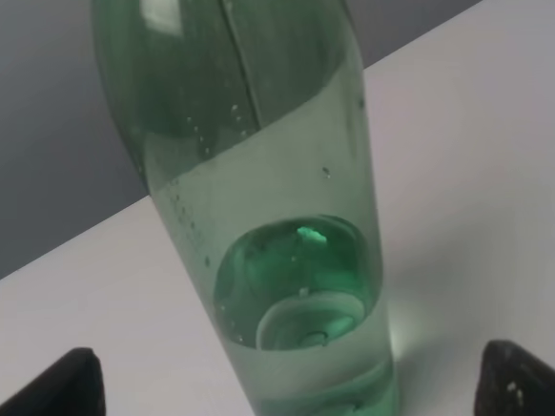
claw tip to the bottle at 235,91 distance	2.4 in.
